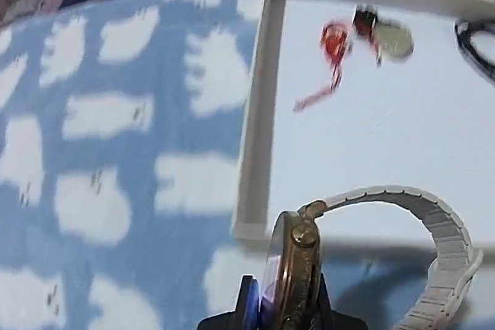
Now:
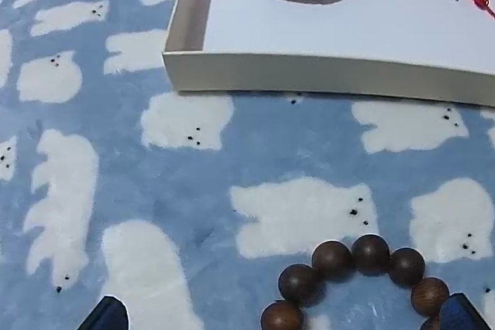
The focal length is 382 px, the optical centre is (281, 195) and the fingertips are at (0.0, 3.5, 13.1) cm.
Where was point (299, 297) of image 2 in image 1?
out of view
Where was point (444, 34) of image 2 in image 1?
out of view
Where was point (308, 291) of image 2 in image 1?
out of view
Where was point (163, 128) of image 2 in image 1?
[231, 294]
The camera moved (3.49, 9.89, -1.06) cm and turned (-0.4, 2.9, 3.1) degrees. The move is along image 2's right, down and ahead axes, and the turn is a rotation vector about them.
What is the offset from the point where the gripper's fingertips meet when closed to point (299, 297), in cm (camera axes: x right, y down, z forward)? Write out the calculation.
Match in image 1: out of view, so can't triangulate
Estimated depth ≈ 17.5 cm
Right of the camera = (x - centre x) * depth / focal length = (299 - 281) * 17.5 / 382 = 0.8 cm
Down from the camera = (y - centre y) * depth / focal length = (297 - 195) * 17.5 / 382 = 4.7 cm
From the fingertips = (right, down, depth) - fingertips = (0.8, 4.7, 17.5) - (0.0, 3.5, 13.1) = (0.8, 1.2, 4.4) cm
Between the fingers? no
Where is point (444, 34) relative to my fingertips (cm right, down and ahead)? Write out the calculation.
Match in image 1: out of view, so can't triangulate
Estimated depth ≈ 27.2 cm
Right of the camera ≈ 13.3 cm
Down from the camera ≈ -13.2 cm
From the fingertips = (right, down, depth) - fingertips = (13.3, -13.2, 27.2) - (0.0, 3.5, 13.1) = (13.3, -16.7, 14.1) cm
Between the fingers? no
